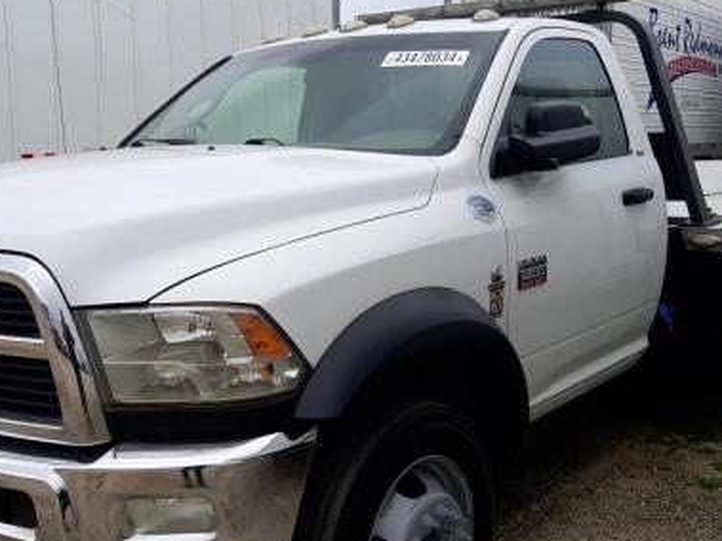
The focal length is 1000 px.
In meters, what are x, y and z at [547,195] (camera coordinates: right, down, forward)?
(0.66, -0.26, 3.53)

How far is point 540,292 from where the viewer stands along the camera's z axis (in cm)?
344

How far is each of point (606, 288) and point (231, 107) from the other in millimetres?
1641

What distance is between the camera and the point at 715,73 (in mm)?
16712

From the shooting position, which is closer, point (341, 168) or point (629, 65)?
point (341, 168)

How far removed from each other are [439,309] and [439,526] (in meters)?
0.63

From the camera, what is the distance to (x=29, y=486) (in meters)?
2.26

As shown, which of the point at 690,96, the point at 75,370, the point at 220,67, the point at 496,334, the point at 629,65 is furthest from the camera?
the point at 690,96

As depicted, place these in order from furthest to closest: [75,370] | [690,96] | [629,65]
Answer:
[690,96]
[629,65]
[75,370]

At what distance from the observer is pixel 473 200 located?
3185mm

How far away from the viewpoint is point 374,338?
256 cm

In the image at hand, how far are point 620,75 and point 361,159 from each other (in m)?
1.62

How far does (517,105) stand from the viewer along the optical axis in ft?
11.7

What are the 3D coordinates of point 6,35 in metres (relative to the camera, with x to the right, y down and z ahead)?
(-3.45, -2.28, 9.77)

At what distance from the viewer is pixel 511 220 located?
3.30 m

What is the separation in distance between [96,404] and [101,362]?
0.10m

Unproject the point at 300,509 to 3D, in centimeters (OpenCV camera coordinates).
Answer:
(-15, 58, 241)

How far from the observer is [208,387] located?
89.8 inches

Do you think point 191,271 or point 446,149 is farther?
point 446,149

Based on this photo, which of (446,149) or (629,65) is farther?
(629,65)

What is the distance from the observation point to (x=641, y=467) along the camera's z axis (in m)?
4.62

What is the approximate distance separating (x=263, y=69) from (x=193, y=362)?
6.99ft

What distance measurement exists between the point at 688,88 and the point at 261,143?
13322 millimetres
